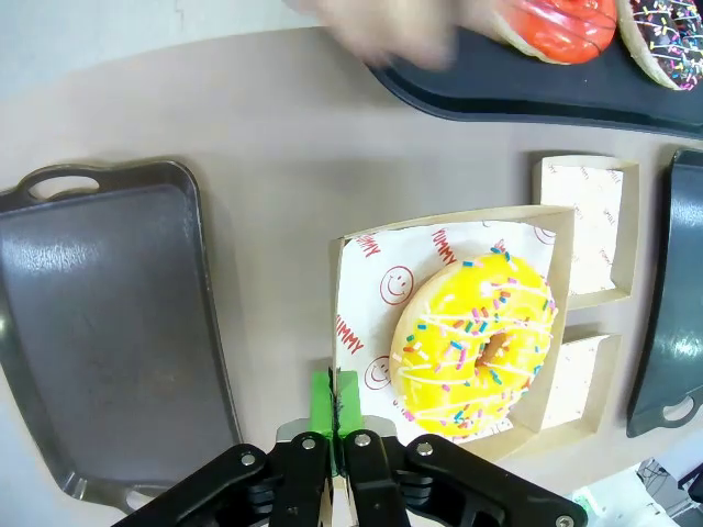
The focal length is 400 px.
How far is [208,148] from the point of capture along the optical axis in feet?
1.045

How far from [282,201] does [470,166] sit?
0.172m

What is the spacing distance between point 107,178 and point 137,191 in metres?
0.032

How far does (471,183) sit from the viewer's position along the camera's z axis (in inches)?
13.62

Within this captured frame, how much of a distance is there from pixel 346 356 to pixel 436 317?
4.1 cm

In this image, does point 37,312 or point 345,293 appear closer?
point 345,293

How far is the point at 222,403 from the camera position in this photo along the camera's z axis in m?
0.374

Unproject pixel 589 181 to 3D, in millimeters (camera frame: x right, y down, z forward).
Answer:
(254, -93, 352)

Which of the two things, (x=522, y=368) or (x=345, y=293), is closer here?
(x=345, y=293)

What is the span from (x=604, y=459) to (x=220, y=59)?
71.0cm

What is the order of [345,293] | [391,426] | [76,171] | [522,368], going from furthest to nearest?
[76,171], [522,368], [345,293], [391,426]

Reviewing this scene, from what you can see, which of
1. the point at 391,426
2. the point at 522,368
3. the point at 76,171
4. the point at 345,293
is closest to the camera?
the point at 391,426

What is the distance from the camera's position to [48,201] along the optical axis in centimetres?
30.9

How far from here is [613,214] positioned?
1.193ft

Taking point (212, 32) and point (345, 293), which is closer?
point (345, 293)

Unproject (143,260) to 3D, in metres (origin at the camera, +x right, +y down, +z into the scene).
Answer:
(-0.185, -0.010, 0.334)

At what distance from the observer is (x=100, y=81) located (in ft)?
0.954

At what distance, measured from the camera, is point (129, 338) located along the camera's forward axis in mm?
351

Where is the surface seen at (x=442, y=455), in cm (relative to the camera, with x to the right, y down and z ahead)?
(2.5, 4.7, 9.3)

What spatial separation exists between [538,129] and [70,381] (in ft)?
1.823

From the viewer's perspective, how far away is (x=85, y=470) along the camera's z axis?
1.288 feet

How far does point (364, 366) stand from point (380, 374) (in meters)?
0.010

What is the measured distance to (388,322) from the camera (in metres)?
0.169
